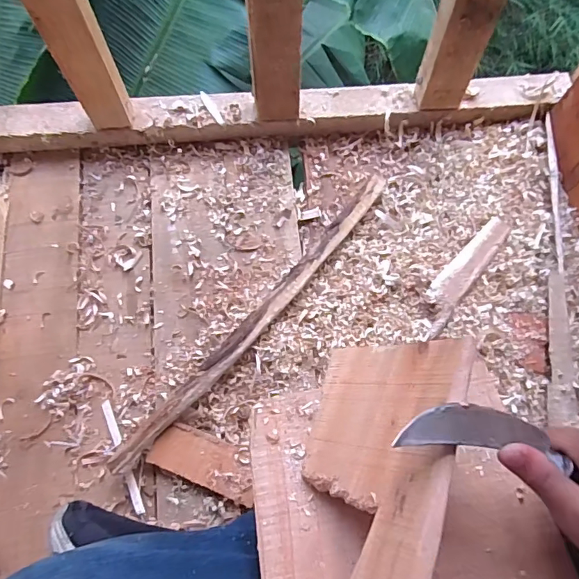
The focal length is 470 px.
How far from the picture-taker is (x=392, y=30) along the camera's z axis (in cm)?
138.8

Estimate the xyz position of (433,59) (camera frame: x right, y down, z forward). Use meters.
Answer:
(0.160, -0.257, 0.526)

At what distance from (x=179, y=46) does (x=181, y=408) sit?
3.193ft

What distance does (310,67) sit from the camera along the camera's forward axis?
72.86 inches

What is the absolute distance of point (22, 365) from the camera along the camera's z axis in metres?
0.52

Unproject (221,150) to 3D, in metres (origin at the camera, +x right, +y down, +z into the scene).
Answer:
(-0.086, -0.176, 0.598)

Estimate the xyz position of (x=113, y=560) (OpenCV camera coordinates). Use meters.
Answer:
(-0.114, 0.176, 0.306)

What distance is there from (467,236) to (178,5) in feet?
3.17

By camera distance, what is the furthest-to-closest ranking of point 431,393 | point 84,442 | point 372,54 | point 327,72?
point 372,54, point 327,72, point 84,442, point 431,393

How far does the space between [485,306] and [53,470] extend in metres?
0.49

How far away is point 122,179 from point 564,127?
1.777 feet

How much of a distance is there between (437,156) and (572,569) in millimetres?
456

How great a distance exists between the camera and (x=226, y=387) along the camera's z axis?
1.681 ft

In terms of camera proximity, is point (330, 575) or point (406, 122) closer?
point (330, 575)

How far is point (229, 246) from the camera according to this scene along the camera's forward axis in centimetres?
56.3

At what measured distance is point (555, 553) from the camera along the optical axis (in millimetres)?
308

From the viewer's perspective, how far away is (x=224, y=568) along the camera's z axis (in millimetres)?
325

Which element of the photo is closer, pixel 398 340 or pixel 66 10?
pixel 66 10

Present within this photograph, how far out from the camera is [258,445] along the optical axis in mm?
357

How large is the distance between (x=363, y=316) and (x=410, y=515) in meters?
0.29

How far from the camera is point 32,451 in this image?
49.0 centimetres

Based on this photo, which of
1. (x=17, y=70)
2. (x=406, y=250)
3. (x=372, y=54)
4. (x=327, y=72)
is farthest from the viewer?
(x=372, y=54)

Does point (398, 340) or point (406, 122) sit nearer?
point (398, 340)
